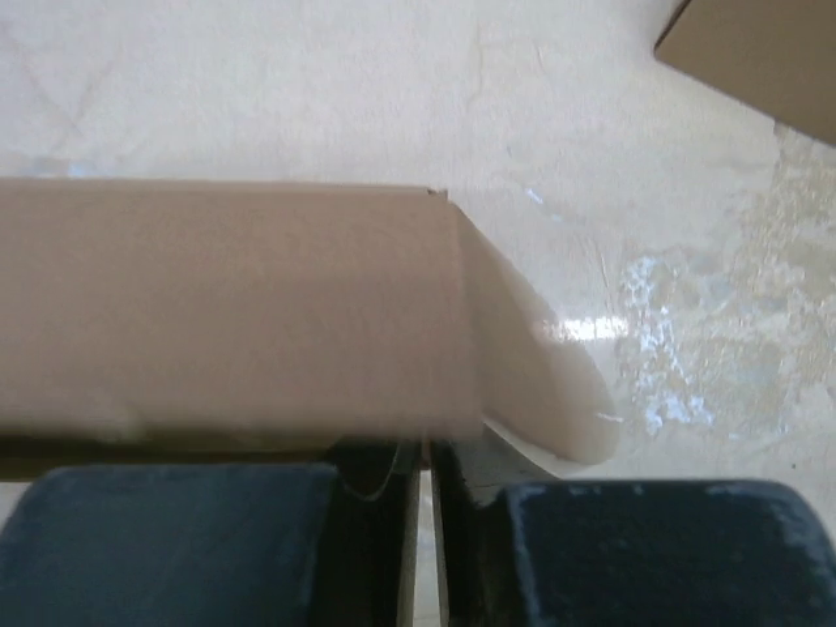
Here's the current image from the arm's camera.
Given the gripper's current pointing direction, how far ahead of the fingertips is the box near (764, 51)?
Roughly 5.4in.
